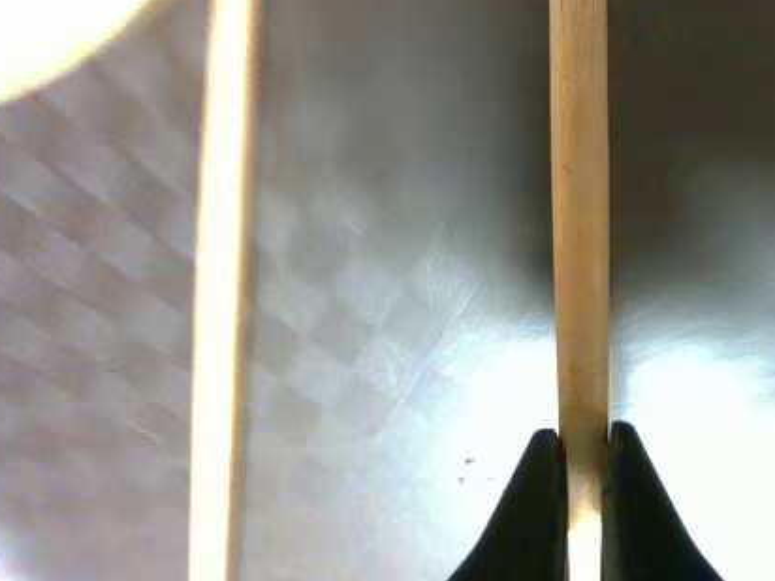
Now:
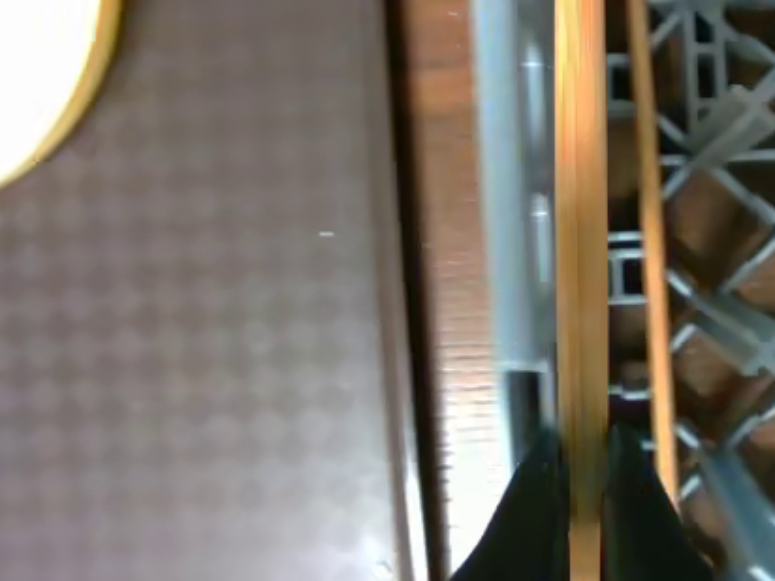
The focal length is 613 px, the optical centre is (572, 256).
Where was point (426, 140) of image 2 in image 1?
out of view
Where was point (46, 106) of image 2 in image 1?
out of view
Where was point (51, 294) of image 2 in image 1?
[361, 182]
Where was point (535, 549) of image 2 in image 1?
on the gripper
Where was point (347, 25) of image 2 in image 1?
out of view
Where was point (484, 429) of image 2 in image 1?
out of view
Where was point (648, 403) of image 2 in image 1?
out of view
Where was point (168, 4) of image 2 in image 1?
out of view
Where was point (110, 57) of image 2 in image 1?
out of view
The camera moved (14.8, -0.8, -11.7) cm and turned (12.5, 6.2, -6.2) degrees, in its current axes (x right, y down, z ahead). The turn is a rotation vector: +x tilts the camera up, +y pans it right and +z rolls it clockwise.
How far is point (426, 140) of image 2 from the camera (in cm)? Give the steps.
Match in image 1: out of view, so can't triangulate
Estimated depth ≈ 22.7 cm
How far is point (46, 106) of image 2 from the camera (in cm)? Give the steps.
Match in image 1: out of view, so can't triangulate
Estimated depth ≈ 22.7 cm
